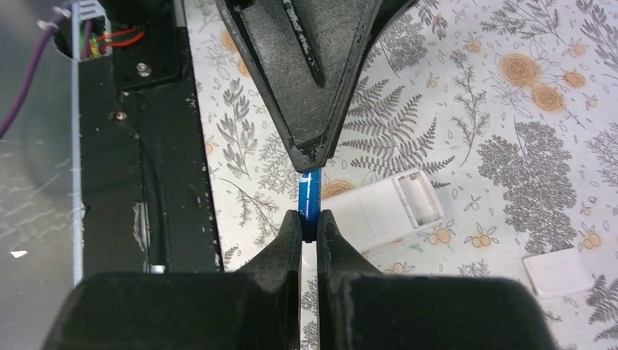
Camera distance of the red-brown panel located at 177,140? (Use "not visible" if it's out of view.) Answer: not visible
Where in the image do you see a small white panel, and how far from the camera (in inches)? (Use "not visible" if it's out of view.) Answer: 557,272, 10.4 in
